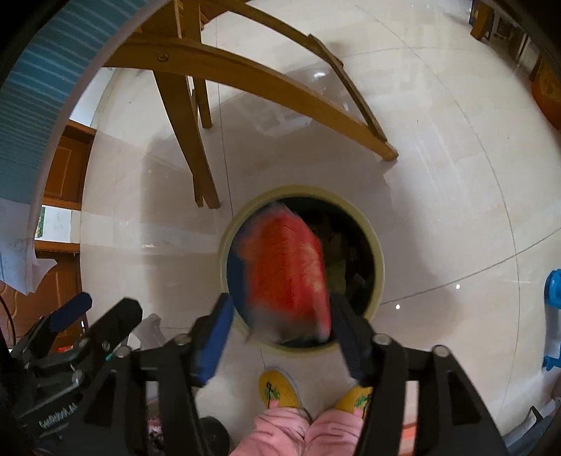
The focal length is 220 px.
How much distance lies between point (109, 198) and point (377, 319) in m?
1.380

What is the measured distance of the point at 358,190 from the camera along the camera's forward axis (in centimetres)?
48.0

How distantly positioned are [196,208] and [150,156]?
453 mm

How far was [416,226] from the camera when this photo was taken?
1.400ft

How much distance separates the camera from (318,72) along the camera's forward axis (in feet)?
1.755

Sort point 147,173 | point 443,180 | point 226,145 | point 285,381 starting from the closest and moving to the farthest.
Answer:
point 443,180, point 285,381, point 226,145, point 147,173

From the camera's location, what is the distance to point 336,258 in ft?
1.294

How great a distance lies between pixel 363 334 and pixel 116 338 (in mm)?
123

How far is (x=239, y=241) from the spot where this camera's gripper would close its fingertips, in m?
0.214

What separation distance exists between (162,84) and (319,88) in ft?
1.751

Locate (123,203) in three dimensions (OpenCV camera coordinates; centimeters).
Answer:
(-78.1, -19.1, 84.8)

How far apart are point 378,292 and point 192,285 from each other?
0.577 meters

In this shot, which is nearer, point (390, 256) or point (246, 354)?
point (390, 256)

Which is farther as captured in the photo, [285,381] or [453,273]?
[285,381]

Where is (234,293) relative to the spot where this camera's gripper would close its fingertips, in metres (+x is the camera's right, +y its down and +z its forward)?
(-0.073, 0.044, 0.193)

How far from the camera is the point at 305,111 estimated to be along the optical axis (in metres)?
0.250

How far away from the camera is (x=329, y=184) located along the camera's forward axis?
507 millimetres

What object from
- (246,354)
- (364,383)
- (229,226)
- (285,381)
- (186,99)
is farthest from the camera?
(246,354)

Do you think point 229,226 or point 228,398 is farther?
point 228,398

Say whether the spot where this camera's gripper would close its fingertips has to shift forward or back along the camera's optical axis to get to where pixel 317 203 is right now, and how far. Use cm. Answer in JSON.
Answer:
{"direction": "forward", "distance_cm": 17.9}

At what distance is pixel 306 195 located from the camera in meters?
0.281

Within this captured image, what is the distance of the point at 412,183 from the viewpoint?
434 mm

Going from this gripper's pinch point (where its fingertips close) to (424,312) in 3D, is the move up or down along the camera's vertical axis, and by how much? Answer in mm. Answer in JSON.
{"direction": "down", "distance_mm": 130}

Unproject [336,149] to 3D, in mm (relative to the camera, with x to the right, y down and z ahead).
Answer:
(142, -238, 506)

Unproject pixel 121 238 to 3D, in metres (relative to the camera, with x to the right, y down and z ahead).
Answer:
(-0.768, -0.016, 0.830)

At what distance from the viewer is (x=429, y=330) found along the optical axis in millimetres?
393

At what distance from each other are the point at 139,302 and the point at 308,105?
926mm
